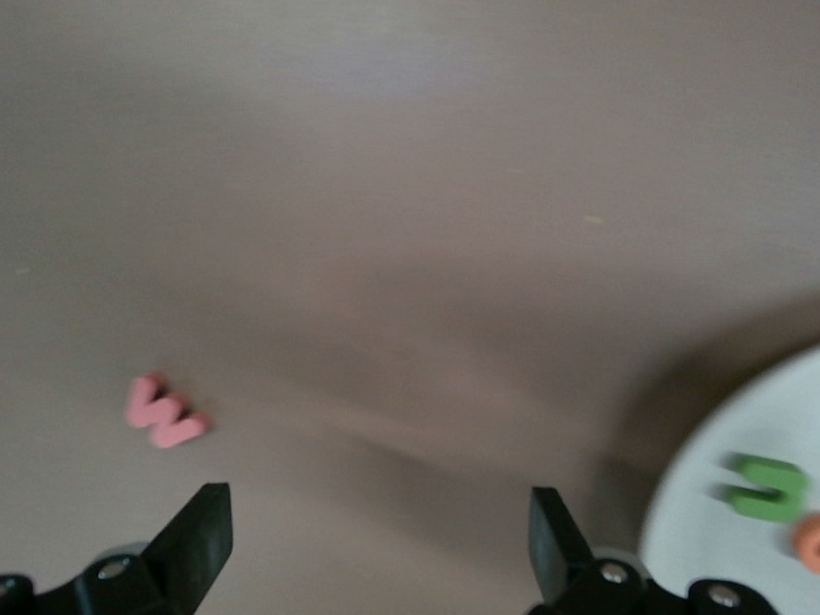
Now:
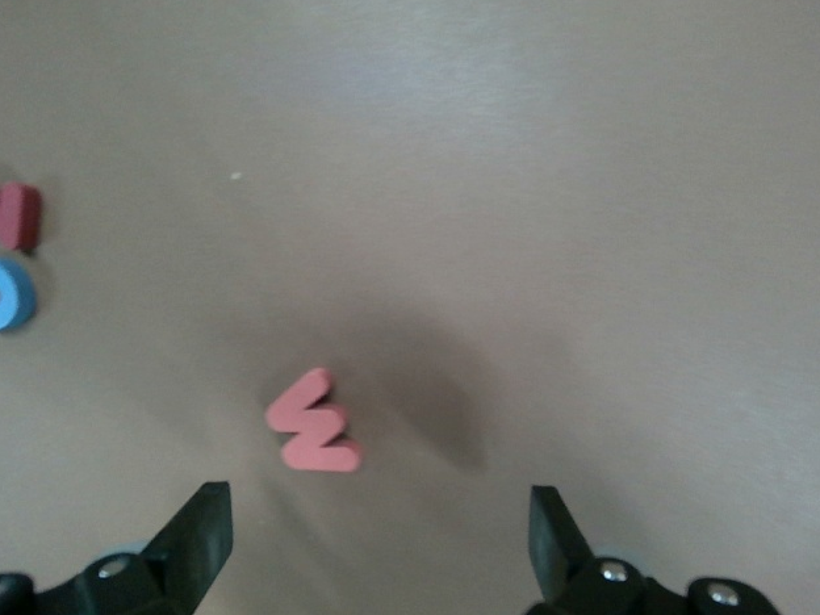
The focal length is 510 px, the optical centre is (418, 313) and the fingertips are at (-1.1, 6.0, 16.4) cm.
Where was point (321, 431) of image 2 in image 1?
[167, 415]
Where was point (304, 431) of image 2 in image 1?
[156, 420]
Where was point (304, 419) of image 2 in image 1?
[153, 412]
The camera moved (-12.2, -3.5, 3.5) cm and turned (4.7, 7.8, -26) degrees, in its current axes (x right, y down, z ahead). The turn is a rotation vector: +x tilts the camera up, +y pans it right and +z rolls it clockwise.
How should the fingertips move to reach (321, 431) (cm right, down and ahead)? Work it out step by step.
In image 1: (167, 415)
Lens distortion: small
Without the rotation = (167, 415) rotated by (-4.7, -7.8, 26) degrees = (41, 319)
Shift in x = 41 - 321 = -280 px
Pixels from centre = 41 - 418 = -377 px
Depth = (focal length * move right - pixels from centre * move ahead) / shift = (510 * (-12.2) - (-377) * 3.5) / (-280) = (-6222 - (-1319.5)) / (-280) = -4902.5 / (-280) = 17.5 cm
Right of the camera = (x - centre x) * depth / focal length = (321 - 418) * 17.5 / 510 = -3.3 cm
Down from the camera = (y - centre y) * depth / focal length = (431 - 313) * 17.5 / 510 = 4.0 cm
Offset = (right, down, depth) - fingertips = (-3.3, 4.0, 17.5) - (-1.1, 6.0, 16.4) = (-2.2, -2.0, 1.1) cm
Between the fingers? maybe
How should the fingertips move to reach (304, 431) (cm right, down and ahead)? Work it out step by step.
In image 1: (156, 420)
Lens distortion: small
Without the rotation = (156, 420) rotated by (-4.7, -7.8, 26) degrees = (26, 318)
Shift in x = 26 - 304 = -278 px
Pixels from centre = 26 - 418 = -392 px
Depth = (focal length * move right - pixels from centre * move ahead) / shift = (510 * (-12.2) - (-392) * 3.5) / (-278) = (-6222 - (-1372)) / (-278) = -4850 / (-278) = 17.4 cm
Right of the camera = (x - centre x) * depth / focal length = (304 - 418) * 17.4 / 510 = -3.9 cm
Down from the camera = (y - centre y) * depth / focal length = (431 - 313) * 17.4 / 510 = 4.0 cm
Offset = (right, down, depth) - fingertips = (-3.9, 4.0, 17.4) - (-1.1, 6.0, 16.4) = (-2.8, -2.0, 1.0) cm
Between the fingers? no
